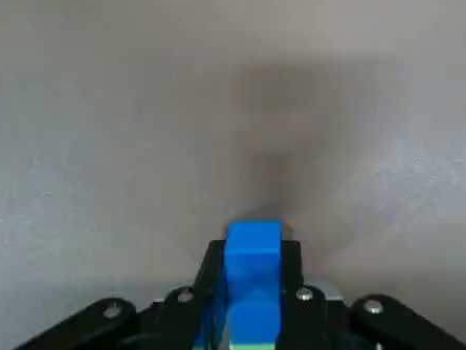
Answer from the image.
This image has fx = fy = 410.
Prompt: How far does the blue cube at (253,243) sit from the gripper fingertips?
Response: 0.8 inches

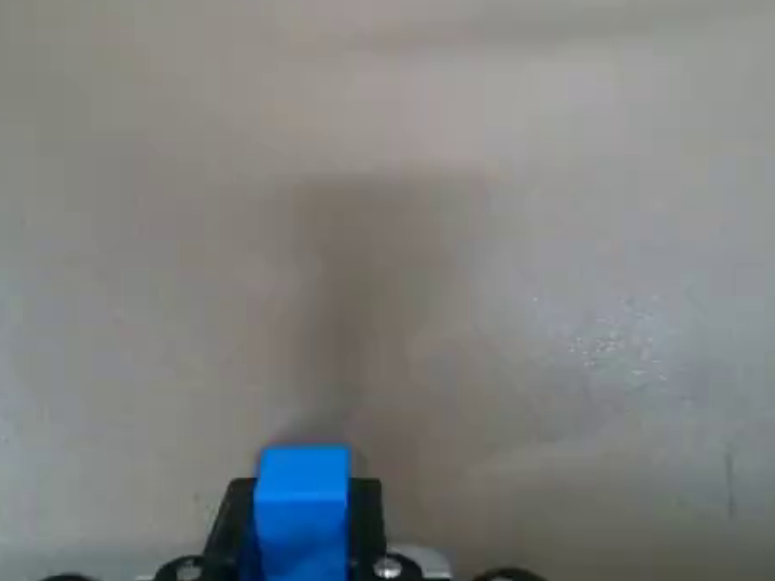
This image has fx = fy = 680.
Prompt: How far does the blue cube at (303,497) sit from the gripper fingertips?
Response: 1.0 inches

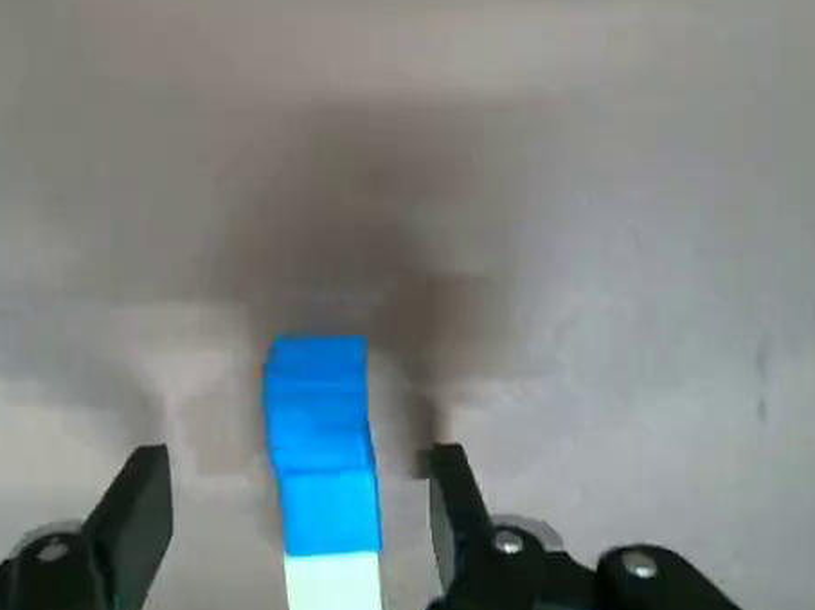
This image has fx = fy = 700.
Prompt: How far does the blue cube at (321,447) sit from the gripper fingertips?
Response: 1.3 inches

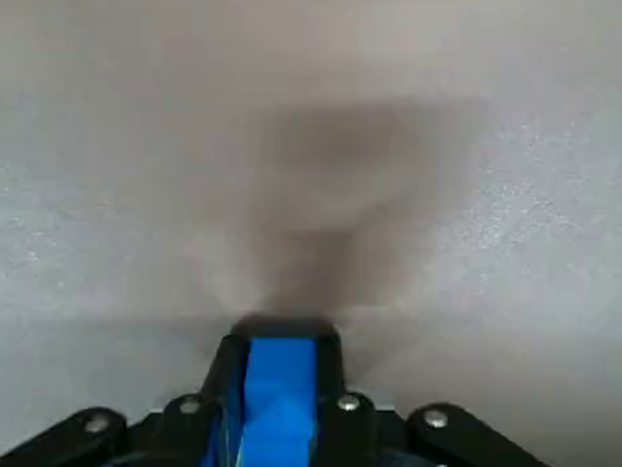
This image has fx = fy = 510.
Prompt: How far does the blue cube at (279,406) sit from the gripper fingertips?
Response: 1.3 inches

